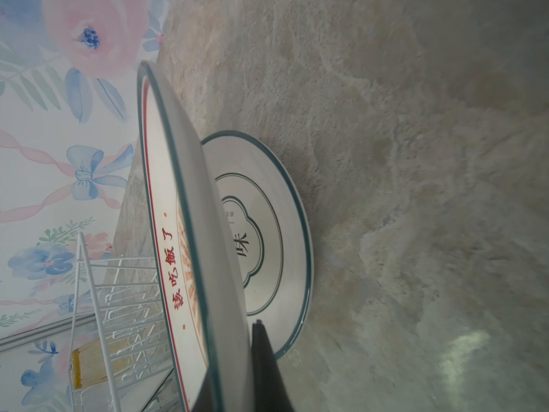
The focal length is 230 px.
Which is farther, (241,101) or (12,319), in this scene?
(12,319)

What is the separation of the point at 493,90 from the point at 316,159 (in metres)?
0.088

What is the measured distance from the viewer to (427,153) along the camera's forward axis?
13.4 cm

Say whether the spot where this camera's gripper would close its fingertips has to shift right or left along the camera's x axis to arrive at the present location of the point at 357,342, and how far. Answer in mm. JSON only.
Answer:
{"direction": "right", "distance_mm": 69}

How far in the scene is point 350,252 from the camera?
16.2cm

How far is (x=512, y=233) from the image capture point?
0.117m

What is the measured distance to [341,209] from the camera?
0.164 metres

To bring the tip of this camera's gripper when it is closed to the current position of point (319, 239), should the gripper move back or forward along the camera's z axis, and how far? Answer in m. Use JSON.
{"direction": "forward", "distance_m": 0.083}

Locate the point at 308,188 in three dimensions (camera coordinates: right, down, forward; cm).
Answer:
(2.4, -1.2, 17.9)

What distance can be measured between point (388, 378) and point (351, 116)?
0.154 m

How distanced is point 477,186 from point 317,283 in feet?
0.343

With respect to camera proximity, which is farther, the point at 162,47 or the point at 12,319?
the point at 12,319

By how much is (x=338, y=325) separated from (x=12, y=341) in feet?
3.579

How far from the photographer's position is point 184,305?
0.177 meters

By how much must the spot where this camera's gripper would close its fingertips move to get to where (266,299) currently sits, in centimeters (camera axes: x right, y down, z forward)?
(0.7, 2.7, 11.1)

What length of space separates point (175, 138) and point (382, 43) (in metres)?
0.137

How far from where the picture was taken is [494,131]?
11.9 cm

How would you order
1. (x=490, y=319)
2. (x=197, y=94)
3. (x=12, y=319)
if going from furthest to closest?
(x=12, y=319) > (x=197, y=94) > (x=490, y=319)

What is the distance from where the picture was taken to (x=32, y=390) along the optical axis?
62.7 cm

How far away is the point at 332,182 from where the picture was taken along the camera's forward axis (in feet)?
0.548

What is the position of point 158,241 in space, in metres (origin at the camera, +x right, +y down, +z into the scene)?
(-0.101, 0.029, 0.186)

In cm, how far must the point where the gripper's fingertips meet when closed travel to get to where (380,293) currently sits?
9.8

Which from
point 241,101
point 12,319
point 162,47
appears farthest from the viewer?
point 12,319

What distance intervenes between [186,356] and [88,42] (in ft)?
1.364

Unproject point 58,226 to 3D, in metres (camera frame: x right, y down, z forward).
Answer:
(-0.512, 0.045, 0.478)

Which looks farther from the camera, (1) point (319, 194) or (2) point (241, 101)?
(2) point (241, 101)

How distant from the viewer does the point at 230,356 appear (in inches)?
2.45
